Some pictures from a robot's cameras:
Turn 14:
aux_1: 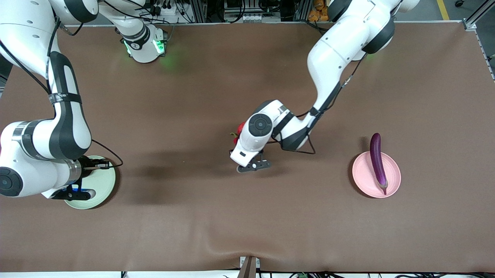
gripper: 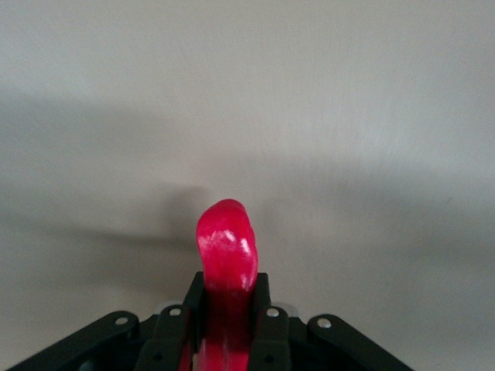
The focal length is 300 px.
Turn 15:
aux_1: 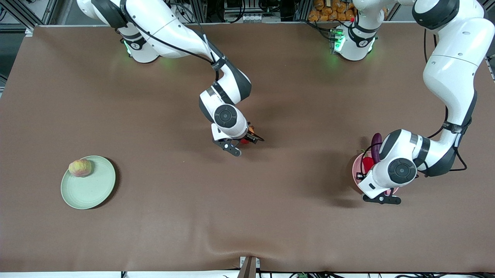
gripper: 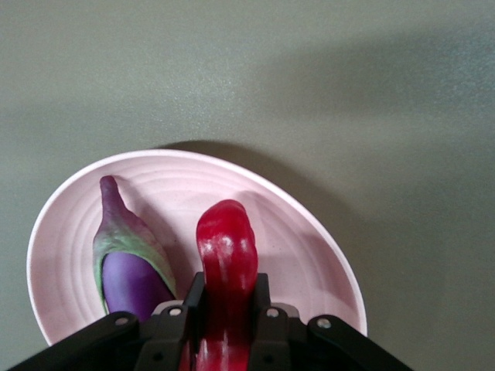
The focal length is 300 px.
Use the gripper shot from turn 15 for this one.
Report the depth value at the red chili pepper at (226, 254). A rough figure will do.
It's roughly 132 millimeters from the lens.
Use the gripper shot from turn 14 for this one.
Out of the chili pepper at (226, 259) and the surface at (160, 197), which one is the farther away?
The surface at (160, 197), I'd say.
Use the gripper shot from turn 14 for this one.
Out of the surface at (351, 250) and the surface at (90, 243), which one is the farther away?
I think the surface at (351, 250).
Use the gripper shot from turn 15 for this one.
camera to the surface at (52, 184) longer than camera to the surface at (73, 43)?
yes
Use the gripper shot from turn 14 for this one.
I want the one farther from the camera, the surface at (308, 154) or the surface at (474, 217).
The surface at (474, 217) is more distant.
